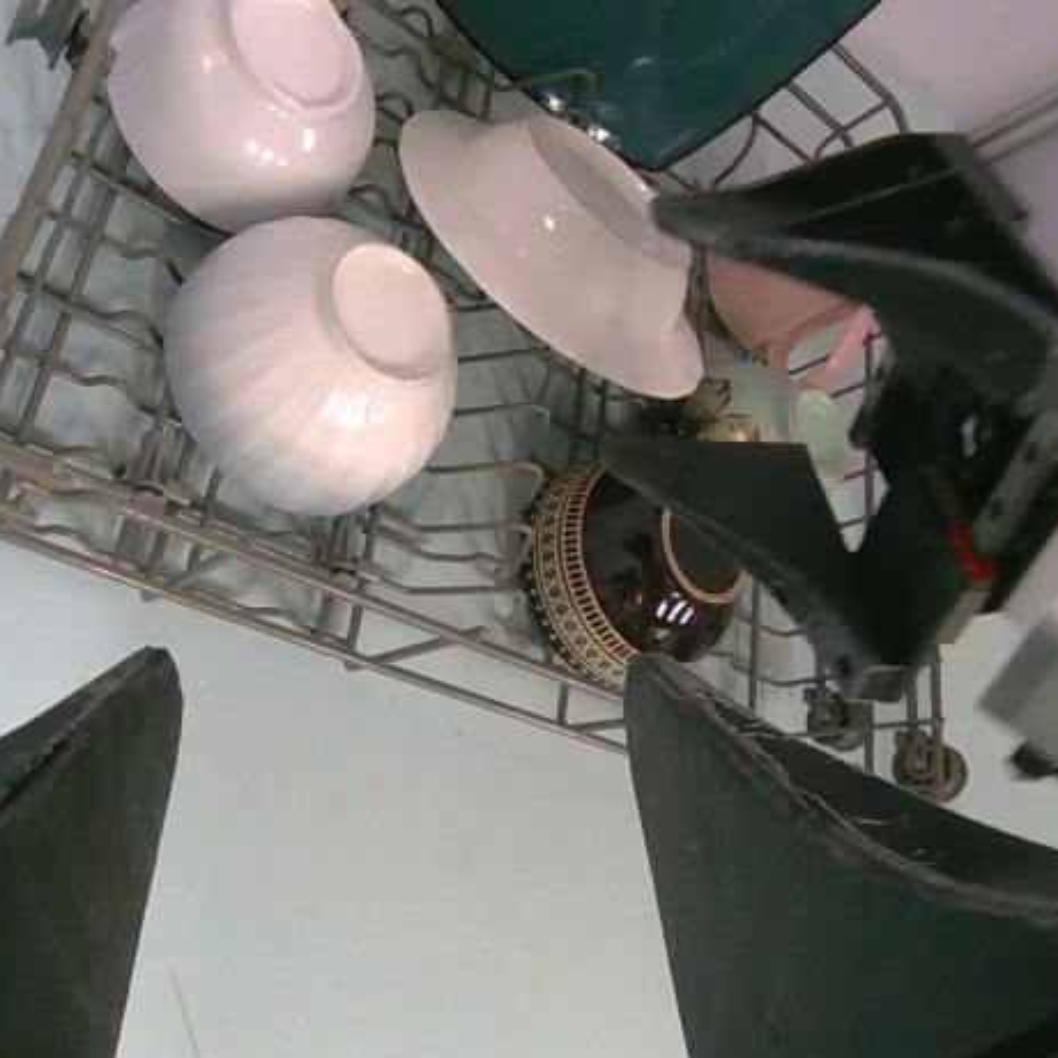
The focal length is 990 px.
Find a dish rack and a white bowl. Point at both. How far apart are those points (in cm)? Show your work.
Dish rack: at (60, 454), depth ≈ 34.7 cm
White bowl: at (311, 346), depth ≈ 33.8 cm
Gap across the image ≈ 9.6 cm
Depth gap = 34.7 - 33.8 = 0.9 cm
Straight-line distance = √(gap across the image² + depth gap²) = √(9.6² + 0.9²) = 9.6 cm
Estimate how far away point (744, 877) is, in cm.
9.6
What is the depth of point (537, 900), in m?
0.434
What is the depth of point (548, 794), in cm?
44.8
